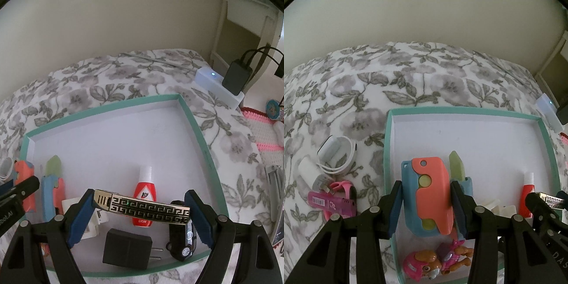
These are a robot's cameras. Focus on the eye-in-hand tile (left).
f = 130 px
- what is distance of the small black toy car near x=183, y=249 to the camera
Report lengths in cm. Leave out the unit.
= 10.2
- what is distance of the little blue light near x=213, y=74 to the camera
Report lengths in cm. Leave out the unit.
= 23.9
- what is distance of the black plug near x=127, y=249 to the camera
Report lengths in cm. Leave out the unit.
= 10.9
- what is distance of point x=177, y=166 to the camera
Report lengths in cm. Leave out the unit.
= 17.8
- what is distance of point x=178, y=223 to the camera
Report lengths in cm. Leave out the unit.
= 8.9
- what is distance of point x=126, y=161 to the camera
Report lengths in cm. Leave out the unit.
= 18.4
